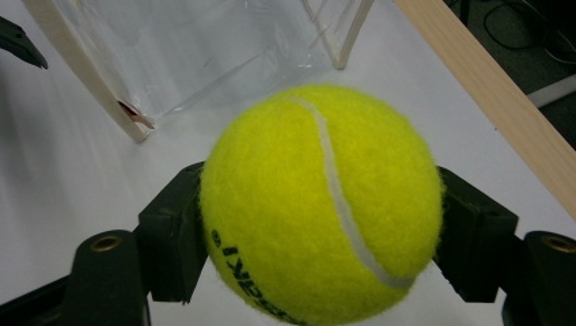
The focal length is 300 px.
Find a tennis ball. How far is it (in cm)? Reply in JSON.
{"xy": [321, 193], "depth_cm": 5.7}
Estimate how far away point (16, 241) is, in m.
0.220
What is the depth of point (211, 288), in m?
0.225
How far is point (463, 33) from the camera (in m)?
0.398
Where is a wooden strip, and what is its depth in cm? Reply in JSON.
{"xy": [542, 148], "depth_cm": 33.8}
